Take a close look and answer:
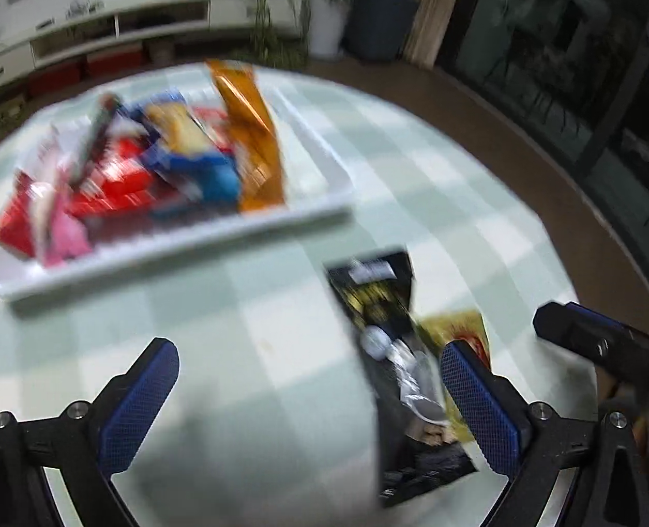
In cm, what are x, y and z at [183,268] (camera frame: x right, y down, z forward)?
(-9.1, 0.4, 19.3)

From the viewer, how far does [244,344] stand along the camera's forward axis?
175mm

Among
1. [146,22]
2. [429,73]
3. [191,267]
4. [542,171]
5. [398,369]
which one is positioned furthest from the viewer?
[429,73]

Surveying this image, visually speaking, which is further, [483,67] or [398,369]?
[483,67]

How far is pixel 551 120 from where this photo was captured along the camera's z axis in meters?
1.809

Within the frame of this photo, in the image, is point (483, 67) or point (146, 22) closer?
point (146, 22)

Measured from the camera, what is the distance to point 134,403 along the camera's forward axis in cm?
7.1

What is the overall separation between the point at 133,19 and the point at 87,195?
1.826 meters

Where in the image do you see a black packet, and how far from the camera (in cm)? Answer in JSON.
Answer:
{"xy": [390, 377], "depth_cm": 16.0}

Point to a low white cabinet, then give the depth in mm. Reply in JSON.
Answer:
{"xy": [111, 24], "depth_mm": 1079}

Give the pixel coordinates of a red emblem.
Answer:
(476, 344)

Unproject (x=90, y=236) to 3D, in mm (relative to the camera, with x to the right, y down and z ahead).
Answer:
(-161, -17, 177)

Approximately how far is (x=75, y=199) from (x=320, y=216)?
18.2cm

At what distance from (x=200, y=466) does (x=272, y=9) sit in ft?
6.212

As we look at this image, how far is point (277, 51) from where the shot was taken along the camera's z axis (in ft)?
4.834

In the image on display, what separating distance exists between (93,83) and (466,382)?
6.413 feet

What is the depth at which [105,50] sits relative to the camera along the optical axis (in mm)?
1126

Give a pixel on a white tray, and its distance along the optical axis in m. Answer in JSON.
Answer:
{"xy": [170, 236], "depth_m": 0.174}

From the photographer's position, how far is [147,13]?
3.780 ft

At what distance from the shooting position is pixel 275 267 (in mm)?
209

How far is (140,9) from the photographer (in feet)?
3.477
